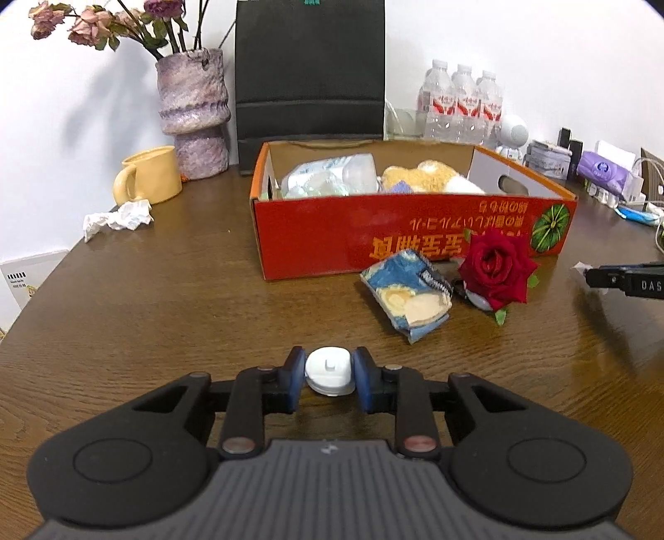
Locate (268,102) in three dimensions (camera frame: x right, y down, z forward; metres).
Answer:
(-0.105, -0.296, 0.457)

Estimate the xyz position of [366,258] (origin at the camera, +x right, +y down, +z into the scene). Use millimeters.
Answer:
(29, -16, 254)

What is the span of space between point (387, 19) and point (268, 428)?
2.335 feet

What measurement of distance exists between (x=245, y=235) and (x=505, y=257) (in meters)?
0.256

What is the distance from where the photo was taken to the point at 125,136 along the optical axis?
53.3cm

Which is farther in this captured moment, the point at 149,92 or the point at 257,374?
the point at 149,92

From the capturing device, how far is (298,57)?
42.1 centimetres

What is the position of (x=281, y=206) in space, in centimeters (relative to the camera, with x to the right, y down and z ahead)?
(-3.5, -5.1, 21.5)

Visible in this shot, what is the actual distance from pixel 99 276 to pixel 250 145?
337 mm

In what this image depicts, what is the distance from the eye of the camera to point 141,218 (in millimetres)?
351

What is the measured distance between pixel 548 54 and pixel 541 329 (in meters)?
0.806

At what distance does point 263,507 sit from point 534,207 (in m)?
0.310

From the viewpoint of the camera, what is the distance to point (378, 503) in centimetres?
4.3

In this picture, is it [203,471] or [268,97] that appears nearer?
[203,471]

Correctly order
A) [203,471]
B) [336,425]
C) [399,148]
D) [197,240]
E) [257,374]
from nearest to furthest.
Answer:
[203,471] → [257,374] → [336,425] → [197,240] → [399,148]

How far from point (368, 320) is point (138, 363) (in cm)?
16.7

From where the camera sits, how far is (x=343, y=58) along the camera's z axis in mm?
429

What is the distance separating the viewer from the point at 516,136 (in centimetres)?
57.1

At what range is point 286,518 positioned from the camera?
3.9cm

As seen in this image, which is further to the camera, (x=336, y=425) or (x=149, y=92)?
(x=149, y=92)

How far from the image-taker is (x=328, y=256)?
24.7 cm

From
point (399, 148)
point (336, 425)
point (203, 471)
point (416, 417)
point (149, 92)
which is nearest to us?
point (203, 471)

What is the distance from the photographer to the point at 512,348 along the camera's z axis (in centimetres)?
18.8
